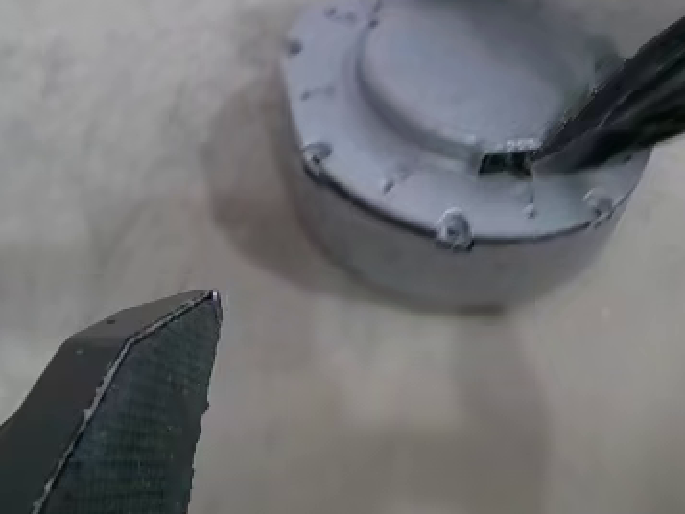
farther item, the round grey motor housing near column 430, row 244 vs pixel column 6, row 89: pixel column 6, row 89
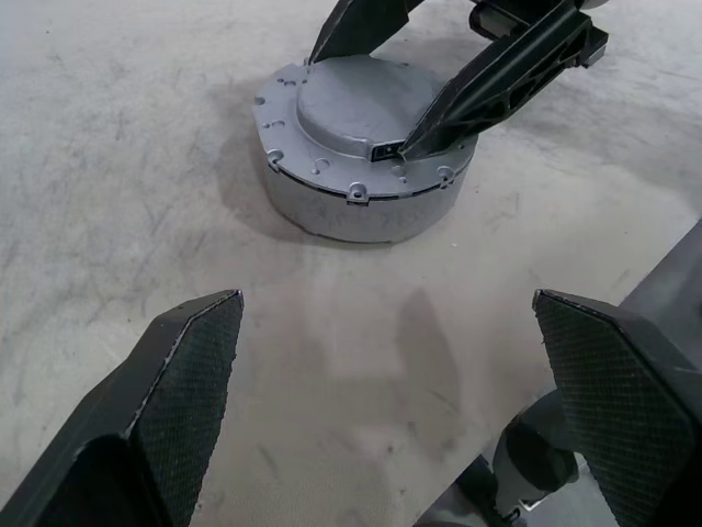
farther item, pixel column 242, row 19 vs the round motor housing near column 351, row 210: pixel column 242, row 19
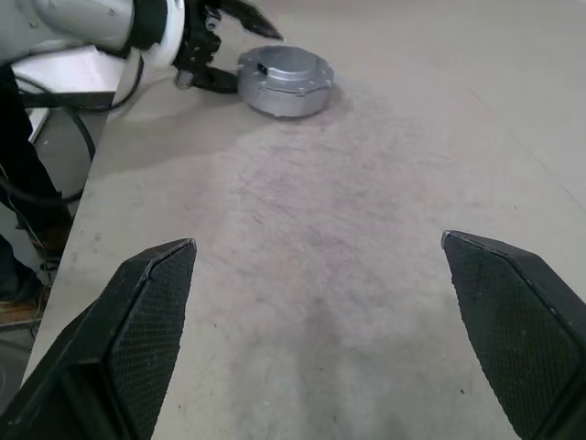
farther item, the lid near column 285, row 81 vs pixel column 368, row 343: the lid near column 285, row 81
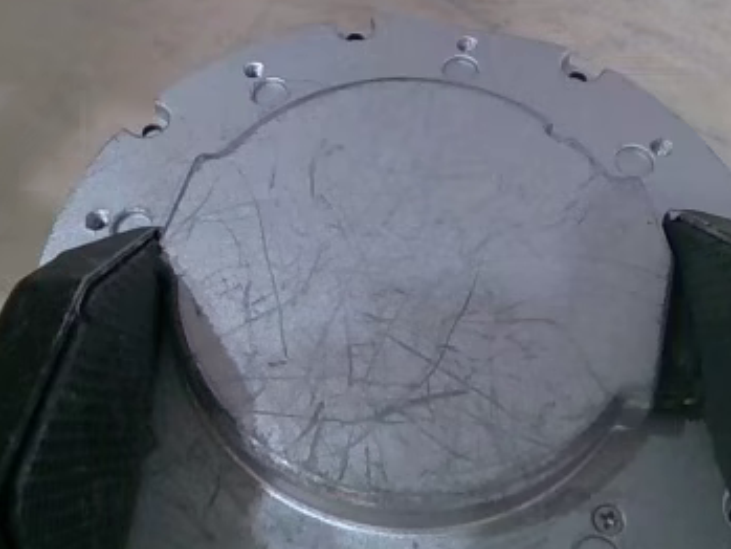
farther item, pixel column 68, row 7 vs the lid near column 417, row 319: pixel column 68, row 7
